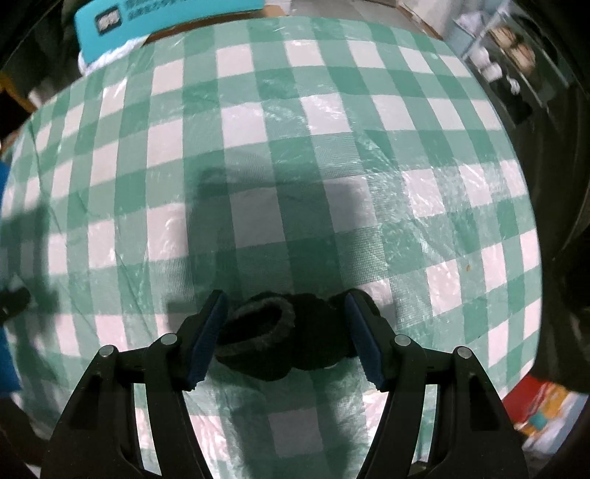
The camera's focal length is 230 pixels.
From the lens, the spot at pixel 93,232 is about 126 millimeters away.
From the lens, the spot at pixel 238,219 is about 136 millimeters away.
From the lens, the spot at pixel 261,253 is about 133 millimeters away.
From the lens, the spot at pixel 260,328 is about 110 millimeters away.
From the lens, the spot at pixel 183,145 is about 140 millimeters away.
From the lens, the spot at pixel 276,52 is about 146 millimeters away.
